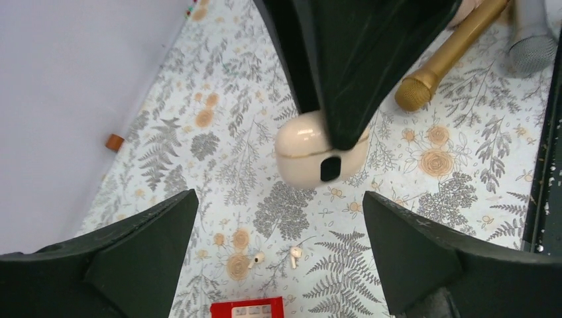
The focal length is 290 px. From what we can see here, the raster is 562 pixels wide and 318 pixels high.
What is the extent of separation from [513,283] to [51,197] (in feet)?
2.247

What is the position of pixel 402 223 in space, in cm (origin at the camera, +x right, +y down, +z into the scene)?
(4.2, 2.2, 10.0)

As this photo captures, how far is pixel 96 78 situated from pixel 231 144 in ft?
1.017

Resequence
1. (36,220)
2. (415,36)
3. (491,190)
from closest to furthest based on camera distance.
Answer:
1. (415,36)
2. (491,190)
3. (36,220)

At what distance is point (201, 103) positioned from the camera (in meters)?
0.575

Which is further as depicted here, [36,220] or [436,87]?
[36,220]

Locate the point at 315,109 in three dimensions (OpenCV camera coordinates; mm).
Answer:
(18, -29, 159)

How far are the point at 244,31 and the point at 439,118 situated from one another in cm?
42.0

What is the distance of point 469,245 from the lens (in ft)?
0.264

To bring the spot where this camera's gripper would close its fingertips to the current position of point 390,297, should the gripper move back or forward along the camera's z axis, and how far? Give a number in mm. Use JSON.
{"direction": "back", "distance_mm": 38}

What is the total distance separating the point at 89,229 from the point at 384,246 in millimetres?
626

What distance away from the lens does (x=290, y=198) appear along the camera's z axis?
446 mm

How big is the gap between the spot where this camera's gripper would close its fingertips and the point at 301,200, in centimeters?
29.4

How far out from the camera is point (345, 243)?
397 mm

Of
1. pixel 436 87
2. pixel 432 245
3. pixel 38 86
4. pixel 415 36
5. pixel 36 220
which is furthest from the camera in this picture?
pixel 36 220

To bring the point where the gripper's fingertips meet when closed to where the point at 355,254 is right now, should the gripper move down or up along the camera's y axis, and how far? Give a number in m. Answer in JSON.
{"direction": "down", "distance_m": 0.108}

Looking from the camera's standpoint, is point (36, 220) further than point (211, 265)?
Yes

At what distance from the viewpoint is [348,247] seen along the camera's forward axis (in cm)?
39.4

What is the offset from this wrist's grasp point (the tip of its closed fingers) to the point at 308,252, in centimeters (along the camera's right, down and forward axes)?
(4.0, 11.1, 26.1)

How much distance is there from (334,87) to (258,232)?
35.8 centimetres

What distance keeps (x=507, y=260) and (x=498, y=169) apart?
0.379 m

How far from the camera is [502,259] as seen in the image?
65mm

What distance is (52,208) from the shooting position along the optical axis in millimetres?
542

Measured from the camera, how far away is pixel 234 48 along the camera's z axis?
0.596 meters

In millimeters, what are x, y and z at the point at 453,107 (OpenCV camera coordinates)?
(248, -79, 409)

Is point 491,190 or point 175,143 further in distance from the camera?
point 175,143

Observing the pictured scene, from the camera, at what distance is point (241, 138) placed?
51.4 centimetres
